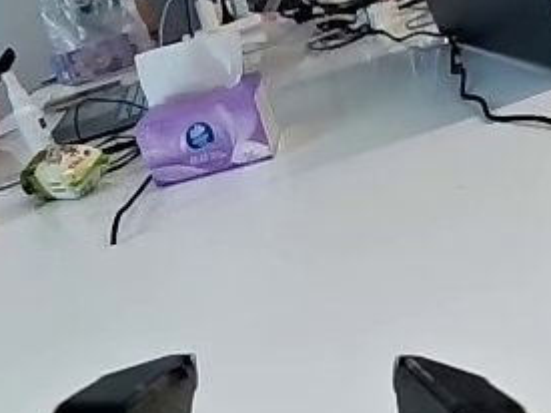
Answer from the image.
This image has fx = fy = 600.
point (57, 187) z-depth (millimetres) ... 644
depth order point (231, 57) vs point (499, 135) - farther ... point (231, 57)
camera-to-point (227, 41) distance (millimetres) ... 597
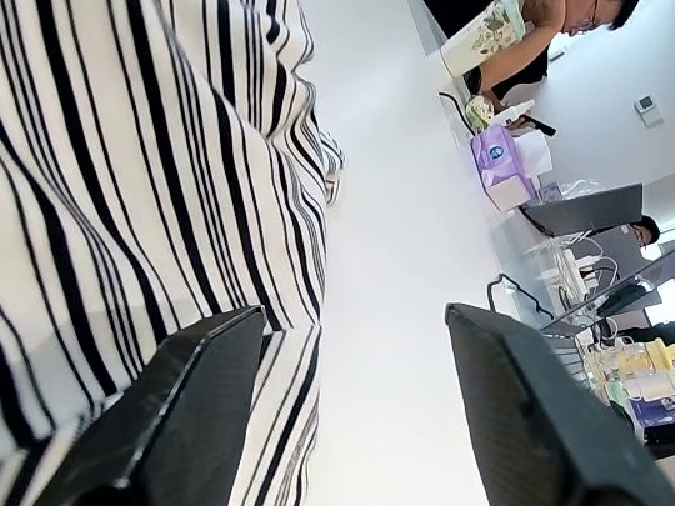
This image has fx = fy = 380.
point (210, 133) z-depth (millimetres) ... 185
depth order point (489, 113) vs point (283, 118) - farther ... point (489, 113)
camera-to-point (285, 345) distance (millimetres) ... 175
